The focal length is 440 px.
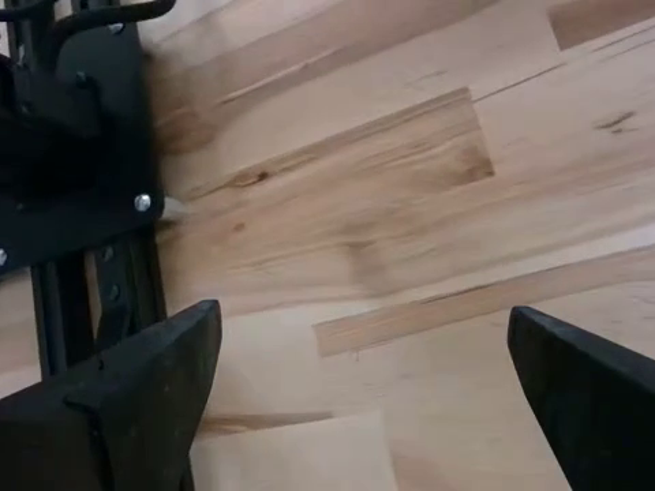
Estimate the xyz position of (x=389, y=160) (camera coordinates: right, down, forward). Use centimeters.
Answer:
(2.9, -4.0, 20.8)

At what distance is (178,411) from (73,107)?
204 millimetres

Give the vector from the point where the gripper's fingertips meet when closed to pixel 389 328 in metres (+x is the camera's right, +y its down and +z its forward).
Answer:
(0.017, 0.017, 0.090)

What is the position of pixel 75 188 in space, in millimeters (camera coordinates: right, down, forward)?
(-136, -31, 239)

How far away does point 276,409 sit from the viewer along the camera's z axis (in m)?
0.21

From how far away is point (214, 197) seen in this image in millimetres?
240

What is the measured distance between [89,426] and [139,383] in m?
0.01

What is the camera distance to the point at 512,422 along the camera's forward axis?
0.584ft

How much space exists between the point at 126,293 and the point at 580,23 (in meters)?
0.24

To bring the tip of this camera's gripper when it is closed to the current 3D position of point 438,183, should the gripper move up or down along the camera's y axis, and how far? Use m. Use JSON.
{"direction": "up", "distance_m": 0.048}

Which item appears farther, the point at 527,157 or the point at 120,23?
the point at 120,23

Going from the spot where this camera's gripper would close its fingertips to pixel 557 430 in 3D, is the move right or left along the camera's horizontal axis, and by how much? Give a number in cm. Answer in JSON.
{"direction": "right", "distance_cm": 3.6}

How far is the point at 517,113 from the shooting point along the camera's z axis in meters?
0.19

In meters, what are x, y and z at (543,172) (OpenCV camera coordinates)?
(0.091, -0.031, 0.184)

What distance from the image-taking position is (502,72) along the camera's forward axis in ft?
0.64

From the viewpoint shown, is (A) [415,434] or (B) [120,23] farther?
(B) [120,23]

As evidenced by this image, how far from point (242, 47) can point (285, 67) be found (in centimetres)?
3.2

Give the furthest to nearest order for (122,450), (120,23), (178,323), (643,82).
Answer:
(120,23), (643,82), (178,323), (122,450)

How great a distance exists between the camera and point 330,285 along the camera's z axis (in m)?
0.21

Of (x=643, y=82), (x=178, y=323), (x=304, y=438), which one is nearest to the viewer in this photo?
(x=178, y=323)

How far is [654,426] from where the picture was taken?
6.6cm

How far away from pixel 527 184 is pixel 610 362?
125 mm

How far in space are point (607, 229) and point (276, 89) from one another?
0.17m

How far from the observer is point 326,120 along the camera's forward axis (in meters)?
0.22

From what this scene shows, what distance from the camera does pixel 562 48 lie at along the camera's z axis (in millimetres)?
187

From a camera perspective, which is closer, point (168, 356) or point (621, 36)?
point (168, 356)

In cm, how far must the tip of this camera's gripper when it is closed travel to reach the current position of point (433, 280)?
9.3
